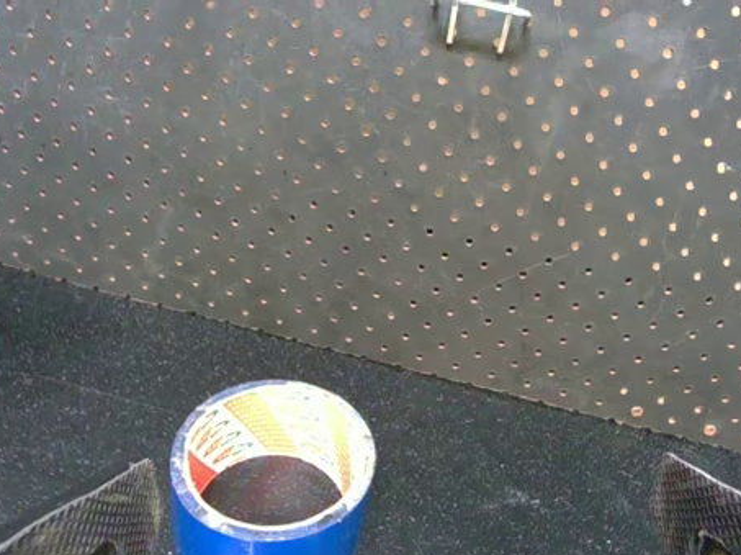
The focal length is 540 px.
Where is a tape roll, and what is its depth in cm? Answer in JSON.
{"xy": [270, 418], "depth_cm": 27.4}
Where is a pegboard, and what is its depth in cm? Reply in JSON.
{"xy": [594, 221], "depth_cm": 31.9}
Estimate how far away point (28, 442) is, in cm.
27.3
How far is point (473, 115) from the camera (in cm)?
30.6
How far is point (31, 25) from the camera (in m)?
0.327
